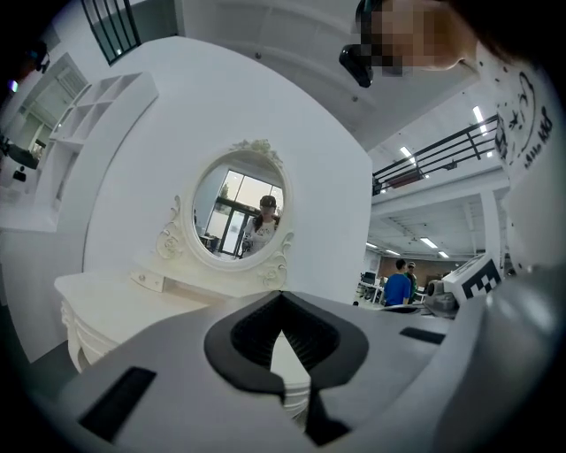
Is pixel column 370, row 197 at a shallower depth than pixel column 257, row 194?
No

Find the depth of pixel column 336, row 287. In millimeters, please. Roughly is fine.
770

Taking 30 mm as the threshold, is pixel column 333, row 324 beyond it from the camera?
Yes

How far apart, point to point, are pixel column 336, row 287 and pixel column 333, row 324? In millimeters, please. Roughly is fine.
849

